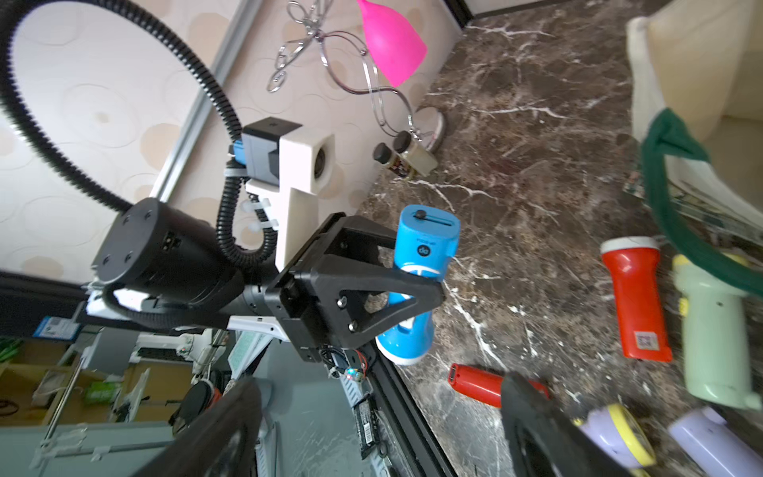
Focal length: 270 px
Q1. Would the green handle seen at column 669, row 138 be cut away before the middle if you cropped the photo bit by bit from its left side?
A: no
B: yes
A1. A

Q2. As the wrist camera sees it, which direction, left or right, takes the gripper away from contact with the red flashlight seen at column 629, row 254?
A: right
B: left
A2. B

